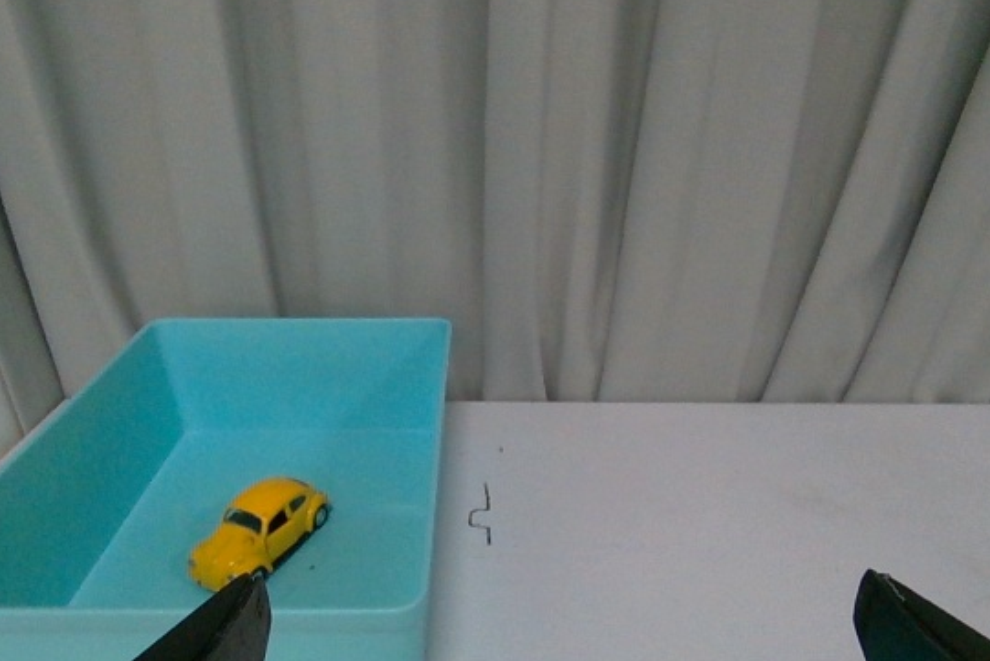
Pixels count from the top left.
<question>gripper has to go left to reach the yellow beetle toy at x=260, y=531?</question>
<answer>yes</answer>
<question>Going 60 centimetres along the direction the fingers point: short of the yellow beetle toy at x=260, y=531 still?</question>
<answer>no</answer>
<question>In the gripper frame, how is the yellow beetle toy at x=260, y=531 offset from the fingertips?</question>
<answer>left: 14.0 centimetres; down: 19.9 centimetres; forward: 26.4 centimetres</answer>
